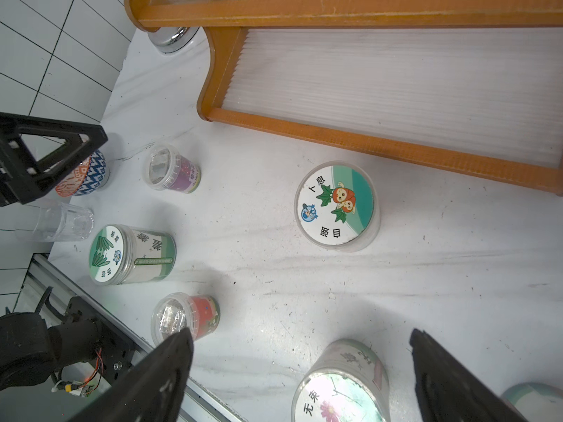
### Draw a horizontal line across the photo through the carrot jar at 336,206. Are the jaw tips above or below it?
Below.

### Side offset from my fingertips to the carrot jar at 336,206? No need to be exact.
Right by 0.03 m.

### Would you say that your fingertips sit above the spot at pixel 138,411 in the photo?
Yes.

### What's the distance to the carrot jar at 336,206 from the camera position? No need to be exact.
~0.23 m.

